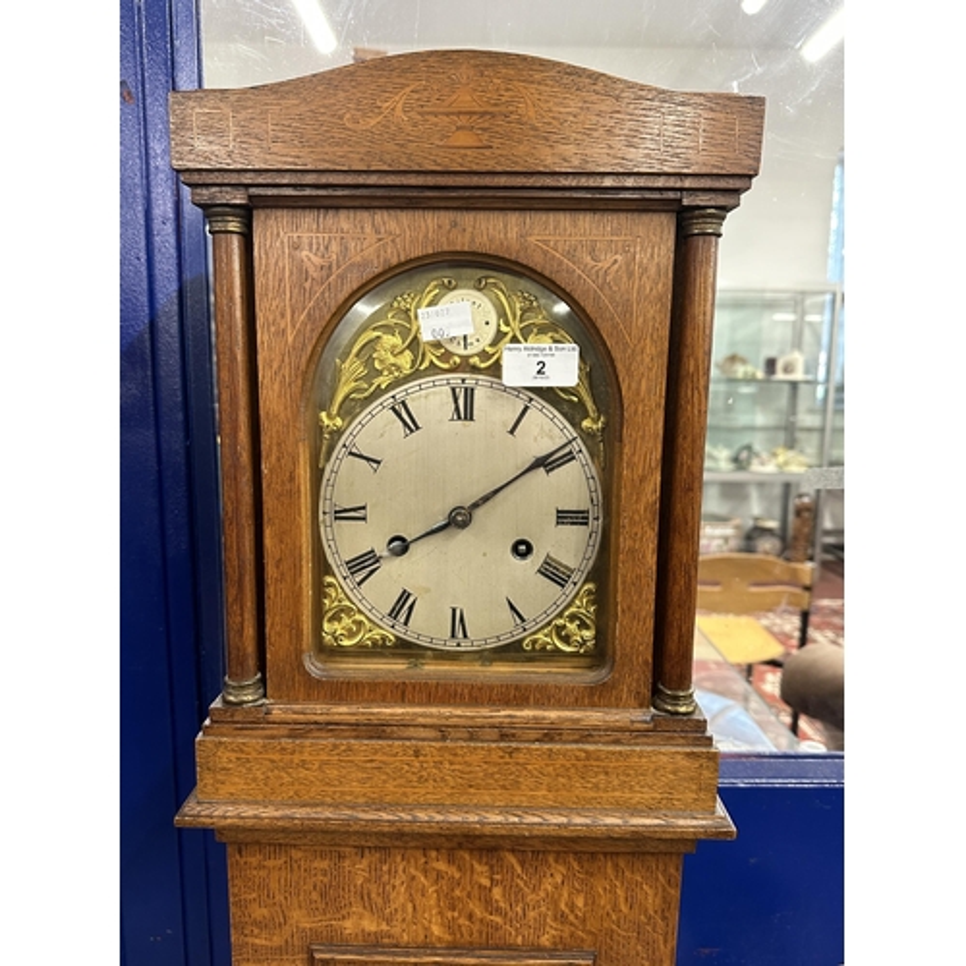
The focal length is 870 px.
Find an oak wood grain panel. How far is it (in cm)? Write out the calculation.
Location: (466, 120)
Endpoints: (170, 114), (762, 120)
Apparent size = sqrt((762 - 170)^2 + (120 - 114)^2) = 592 px
Real size: about 37.6 cm
Distance from the camera = focal length * real size / apparent size = 870 * 37.6 / 592 = 55.3 cm
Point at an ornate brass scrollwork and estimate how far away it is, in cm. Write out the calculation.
Location: (416, 354)
Endpoints: (337, 360), (572, 340)
Apparent size = sqrt((572 - 337)^2 + (360 - 340)^2) = 236 px
Real size: about 16.4 cm
Distance from the camera = focal length * real size / apparent size = 870 * 16.4 / 236 = 60.5 cm
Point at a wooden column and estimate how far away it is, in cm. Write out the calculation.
Location: (686, 453)
Endpoints: (671, 711), (698, 209)
Apparent size = sqrt((698 - 671)^2 + (711 - 209)^2) = 503 px
Real size: about 33.7 cm
Distance from the camera = focal length * real size / apparent size = 870 * 33.7 / 503 = 58.3 cm
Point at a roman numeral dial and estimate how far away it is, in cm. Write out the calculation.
Location: (460, 512)
Endpoints: (319, 499), (601, 528)
Apparent size = sqrt((601 - 319)^2 + (528 - 499)^2) = 283 px
Real size: about 19.9 cm
Distance from the camera = focal length * real size / apparent size = 870 * 19.9 / 283 = 61.2 cm
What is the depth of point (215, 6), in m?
0.755
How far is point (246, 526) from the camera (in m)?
0.599
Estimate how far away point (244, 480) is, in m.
0.594
